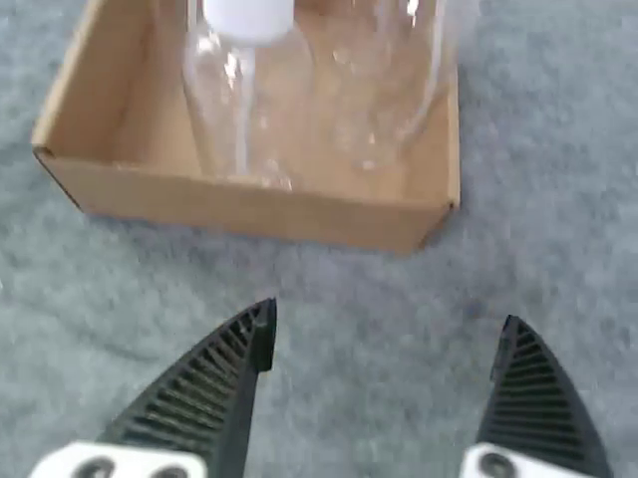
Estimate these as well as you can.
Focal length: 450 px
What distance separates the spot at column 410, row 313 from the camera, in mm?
204mm
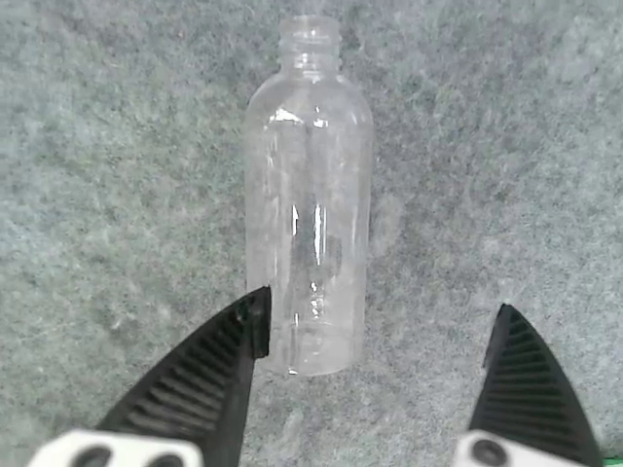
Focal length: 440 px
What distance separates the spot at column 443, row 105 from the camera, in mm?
172mm
